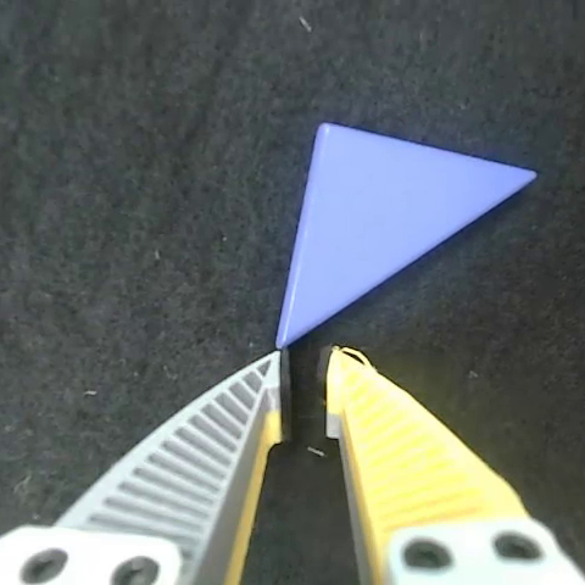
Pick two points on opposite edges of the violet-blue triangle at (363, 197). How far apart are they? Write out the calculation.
Real size ~ 3.5 cm
Edges: (318, 129), (408, 263)
Size in the image = sqrt((408 - 318)**2 + (263 - 129)**2) = 161 px
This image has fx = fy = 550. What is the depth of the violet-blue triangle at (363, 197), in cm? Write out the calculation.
Depth = focal length * real size / size in the image = 550 * 3.5 / 161 = 12.0 cm
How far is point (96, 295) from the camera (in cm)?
12.2
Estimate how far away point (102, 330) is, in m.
0.123
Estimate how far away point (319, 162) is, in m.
0.120
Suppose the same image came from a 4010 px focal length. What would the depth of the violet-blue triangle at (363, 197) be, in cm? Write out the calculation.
Depth = focal length * real size / size in the image = 4010 * 3.5 / 161 = 87.2 cm
